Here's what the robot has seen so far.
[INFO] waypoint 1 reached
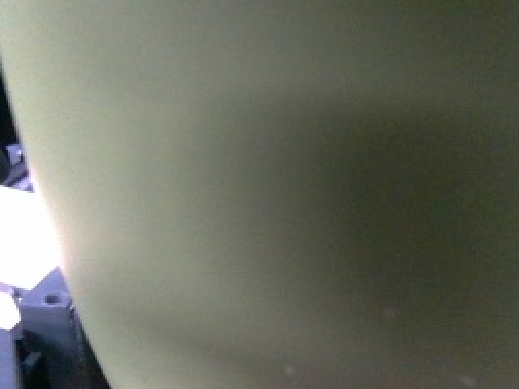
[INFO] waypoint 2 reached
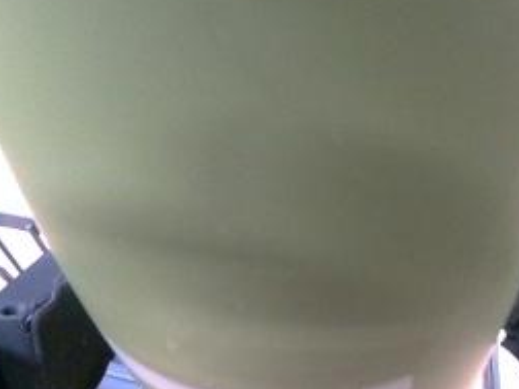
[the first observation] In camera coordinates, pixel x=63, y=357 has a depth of 73 millimetres.
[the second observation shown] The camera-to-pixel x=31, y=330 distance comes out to 66 millimetres.
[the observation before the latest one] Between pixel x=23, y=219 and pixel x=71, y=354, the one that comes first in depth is pixel x=71, y=354.
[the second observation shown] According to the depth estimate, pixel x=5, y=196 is 380 millimetres from the camera.
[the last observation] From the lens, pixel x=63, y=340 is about 71 millimetres away.
